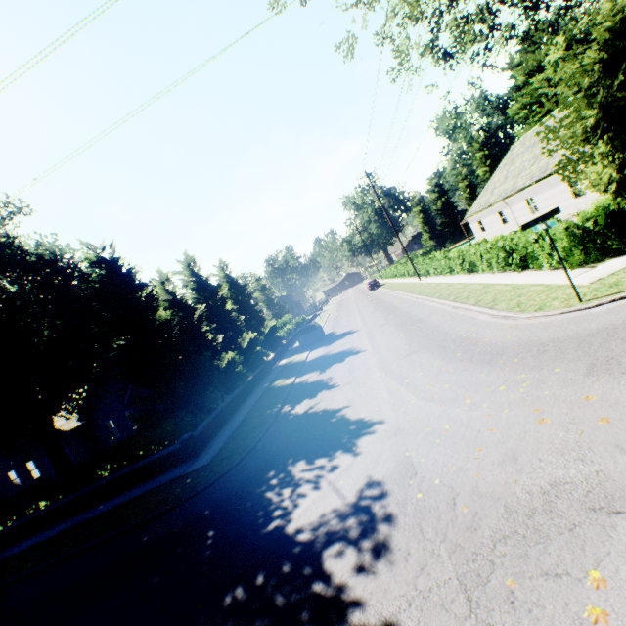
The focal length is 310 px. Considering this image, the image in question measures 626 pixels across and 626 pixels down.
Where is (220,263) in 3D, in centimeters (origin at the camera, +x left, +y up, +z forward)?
(883, 472, 2989)

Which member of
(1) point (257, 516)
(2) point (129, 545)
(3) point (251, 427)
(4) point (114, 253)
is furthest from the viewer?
(4) point (114, 253)

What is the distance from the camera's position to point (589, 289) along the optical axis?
8617 mm

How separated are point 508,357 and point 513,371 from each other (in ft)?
2.56

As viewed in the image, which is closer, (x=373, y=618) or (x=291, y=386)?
(x=373, y=618)

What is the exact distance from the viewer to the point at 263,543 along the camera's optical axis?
549 centimetres

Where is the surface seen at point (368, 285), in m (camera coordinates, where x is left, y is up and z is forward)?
(-9.16, 4.62, 51.88)

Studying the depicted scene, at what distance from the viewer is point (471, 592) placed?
3193 mm

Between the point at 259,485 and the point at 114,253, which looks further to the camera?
the point at 114,253

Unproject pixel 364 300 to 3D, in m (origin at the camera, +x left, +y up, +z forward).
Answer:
(-6.90, 1.64, 42.03)

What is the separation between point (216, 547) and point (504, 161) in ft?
132

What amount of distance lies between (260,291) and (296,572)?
71.6m

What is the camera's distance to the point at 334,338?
23.8 meters

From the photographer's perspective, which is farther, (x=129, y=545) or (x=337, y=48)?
(x=337, y=48)

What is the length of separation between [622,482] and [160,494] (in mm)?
11454

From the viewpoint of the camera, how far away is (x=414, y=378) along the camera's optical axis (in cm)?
905

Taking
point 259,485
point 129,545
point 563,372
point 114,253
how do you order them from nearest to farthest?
point 563,372, point 259,485, point 129,545, point 114,253

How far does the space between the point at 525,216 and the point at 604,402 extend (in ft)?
94.7

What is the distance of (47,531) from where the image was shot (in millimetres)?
12703

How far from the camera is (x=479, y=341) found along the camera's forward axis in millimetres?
9164

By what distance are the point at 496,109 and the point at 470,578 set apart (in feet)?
283

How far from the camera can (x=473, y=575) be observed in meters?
3.33

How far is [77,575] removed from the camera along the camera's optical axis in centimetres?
794
